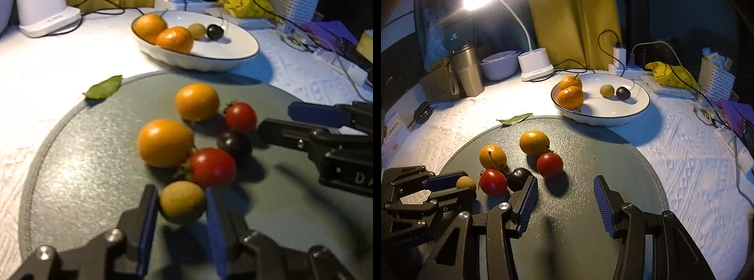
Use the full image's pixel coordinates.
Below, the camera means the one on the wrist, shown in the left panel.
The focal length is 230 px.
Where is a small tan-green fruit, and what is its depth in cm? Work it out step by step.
Pixel: (182, 202)
Endpoints: (182, 180), (182, 226)
Size in pixels = 226 − 180 = 46 px
Real size ≈ 2.4 cm
Distance = focal length × real size ÷ size in pixels = 230 × 2.4 ÷ 46 = 12.0 cm
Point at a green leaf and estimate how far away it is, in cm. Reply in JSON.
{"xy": [103, 90], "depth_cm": 21.0}
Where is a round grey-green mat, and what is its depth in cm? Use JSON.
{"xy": [90, 179], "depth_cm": 14.4}
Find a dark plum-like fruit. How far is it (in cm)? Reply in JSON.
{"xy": [235, 143], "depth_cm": 16.0}
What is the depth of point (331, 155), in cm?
9.4
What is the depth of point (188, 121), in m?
0.197
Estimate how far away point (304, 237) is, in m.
0.134
